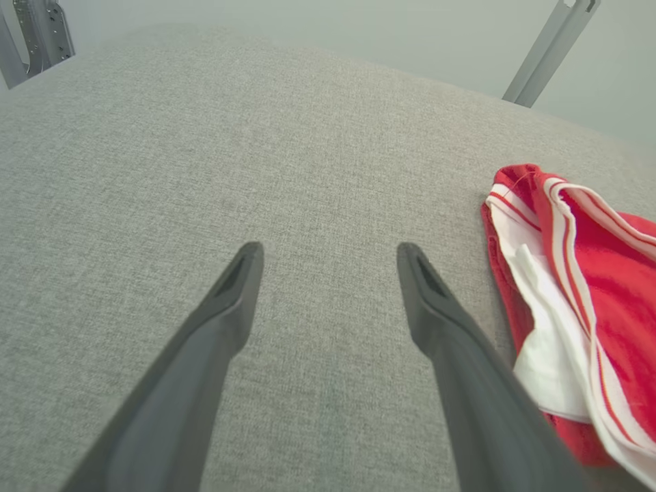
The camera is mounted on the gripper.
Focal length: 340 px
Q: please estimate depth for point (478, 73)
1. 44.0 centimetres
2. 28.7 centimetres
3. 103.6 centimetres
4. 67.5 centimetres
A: 4
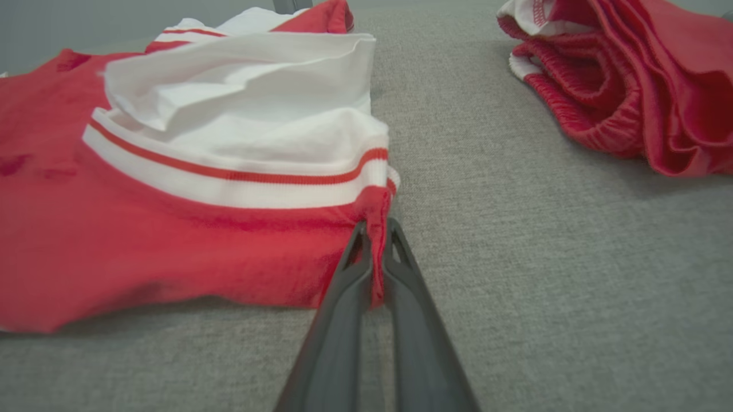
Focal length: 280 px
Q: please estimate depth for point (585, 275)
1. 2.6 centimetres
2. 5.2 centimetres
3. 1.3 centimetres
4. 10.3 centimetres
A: 4
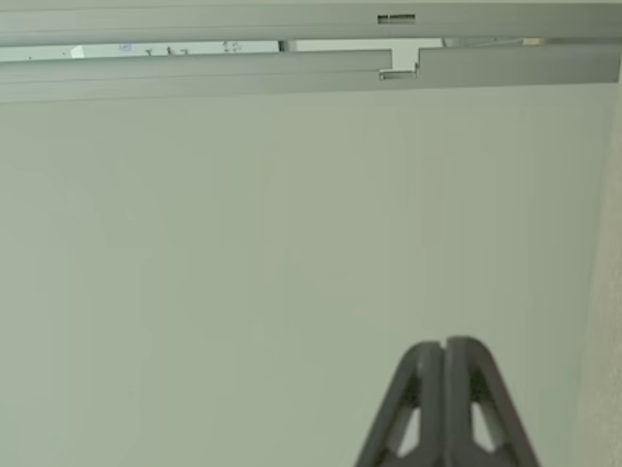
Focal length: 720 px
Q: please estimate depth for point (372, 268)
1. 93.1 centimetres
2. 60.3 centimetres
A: 2
